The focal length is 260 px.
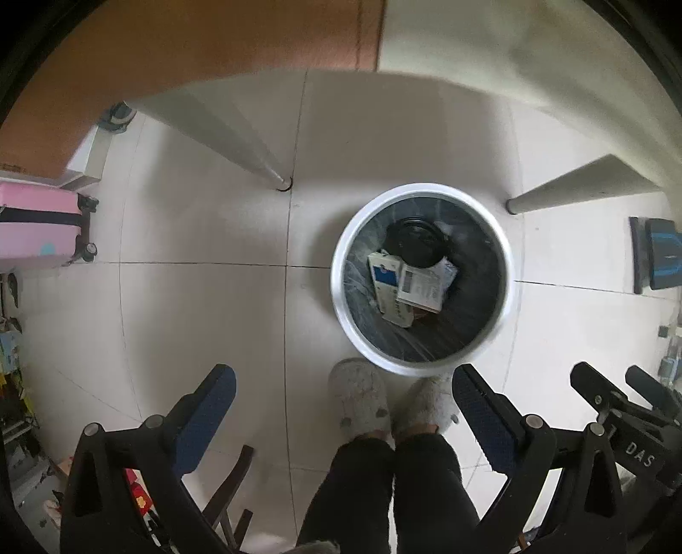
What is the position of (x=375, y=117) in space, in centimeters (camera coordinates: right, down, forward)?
(4.3, -25.8, 33.1)

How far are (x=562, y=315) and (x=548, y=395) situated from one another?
153 mm

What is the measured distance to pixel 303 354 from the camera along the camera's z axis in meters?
0.374

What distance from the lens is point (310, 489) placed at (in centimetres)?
39.9

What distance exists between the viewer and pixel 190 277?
1.223 feet

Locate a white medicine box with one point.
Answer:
(422,286)

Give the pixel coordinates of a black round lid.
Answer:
[420, 247]

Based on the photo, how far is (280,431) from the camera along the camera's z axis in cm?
38.8

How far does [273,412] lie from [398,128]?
0.484 metres

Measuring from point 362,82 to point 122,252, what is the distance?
0.531 metres

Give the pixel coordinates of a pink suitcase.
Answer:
(39,226)

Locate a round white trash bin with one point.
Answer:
(341, 298)

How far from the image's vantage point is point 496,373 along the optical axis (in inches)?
13.94

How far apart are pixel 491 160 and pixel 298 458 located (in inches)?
23.24

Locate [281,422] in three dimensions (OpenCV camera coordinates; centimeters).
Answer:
(-10.8, 21.9, 38.6)

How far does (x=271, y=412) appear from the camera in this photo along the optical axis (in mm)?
385

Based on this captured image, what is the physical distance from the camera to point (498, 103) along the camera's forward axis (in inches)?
12.12

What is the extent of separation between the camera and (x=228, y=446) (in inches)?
15.47
